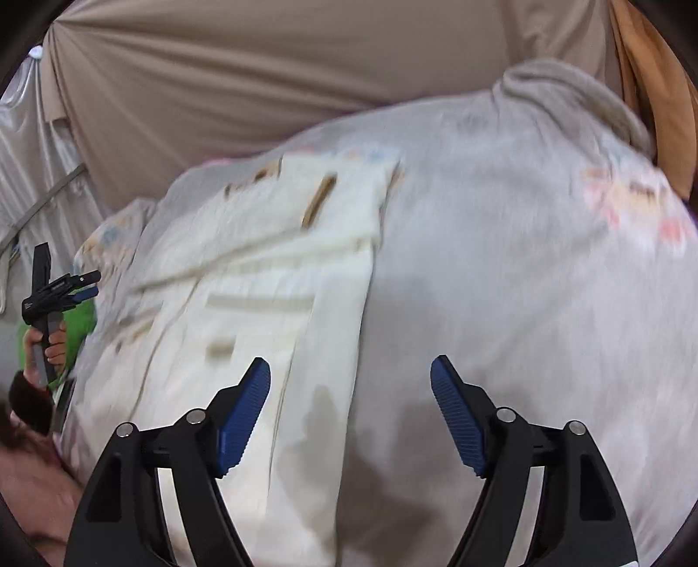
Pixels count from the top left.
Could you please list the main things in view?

There is a white garment laid on grey flower-patterned fabric, with beige and orange-brown cloths behind, a shiny silvery cloth at the left, a hand holding a black device, and a black gripper in front.

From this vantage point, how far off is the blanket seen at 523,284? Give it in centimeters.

It's 20.4 centimetres away.

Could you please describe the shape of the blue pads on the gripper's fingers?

The blue pads look like slanted, roughly rectangular blocks.

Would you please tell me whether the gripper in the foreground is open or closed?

The gripper is open, with a clear gap between its two fingers.

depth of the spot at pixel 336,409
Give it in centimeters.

I'd estimate 17.9 centimetres.

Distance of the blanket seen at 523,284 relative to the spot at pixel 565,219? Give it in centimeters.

Roughly 11.9 centimetres in a straight line.

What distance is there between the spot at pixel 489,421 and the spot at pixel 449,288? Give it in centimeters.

Looks like 17.7 centimetres.

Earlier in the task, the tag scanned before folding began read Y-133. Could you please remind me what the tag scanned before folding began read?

The tag read Y-133.

